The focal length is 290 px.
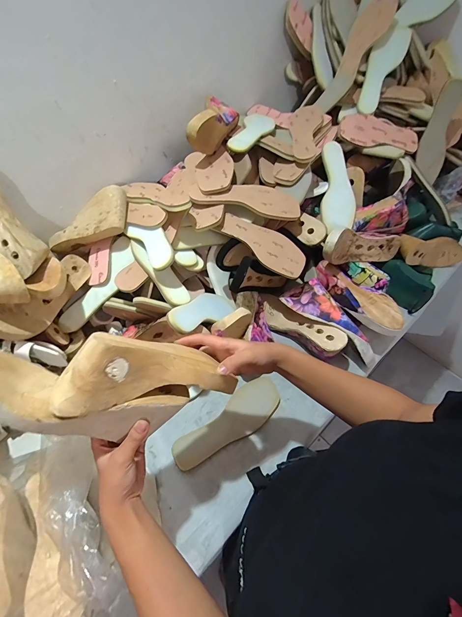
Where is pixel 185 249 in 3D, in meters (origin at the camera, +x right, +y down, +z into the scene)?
(-0.099, -0.128, 0.632)

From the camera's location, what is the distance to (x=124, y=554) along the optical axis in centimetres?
31.4

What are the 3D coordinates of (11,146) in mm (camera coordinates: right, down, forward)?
(-410, -302, 539)

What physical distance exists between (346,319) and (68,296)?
1.905ft

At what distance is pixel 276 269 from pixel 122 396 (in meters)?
0.40

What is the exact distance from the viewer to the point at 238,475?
1.733 ft

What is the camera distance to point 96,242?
0.66 meters

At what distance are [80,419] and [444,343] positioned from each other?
1.65 m

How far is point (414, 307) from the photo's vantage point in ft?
2.40

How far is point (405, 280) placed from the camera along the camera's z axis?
2.313 feet

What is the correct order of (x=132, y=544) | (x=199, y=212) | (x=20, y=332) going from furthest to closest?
(x=199, y=212) > (x=20, y=332) > (x=132, y=544)

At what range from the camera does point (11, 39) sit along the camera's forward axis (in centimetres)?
45.9

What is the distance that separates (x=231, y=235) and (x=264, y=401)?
14.28 inches

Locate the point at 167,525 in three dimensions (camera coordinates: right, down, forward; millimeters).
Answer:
(-108, 368, 491)

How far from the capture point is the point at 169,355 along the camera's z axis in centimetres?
35.8

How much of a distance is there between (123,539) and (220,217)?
546 mm

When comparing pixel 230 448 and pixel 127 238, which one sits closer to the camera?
pixel 230 448

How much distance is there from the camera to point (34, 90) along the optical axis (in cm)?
51.4

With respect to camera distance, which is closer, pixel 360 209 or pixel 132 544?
pixel 132 544

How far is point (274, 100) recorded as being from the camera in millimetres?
973

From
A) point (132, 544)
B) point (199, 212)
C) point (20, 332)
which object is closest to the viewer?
point (132, 544)

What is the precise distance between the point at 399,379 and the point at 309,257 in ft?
3.50

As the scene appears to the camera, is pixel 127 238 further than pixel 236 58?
No
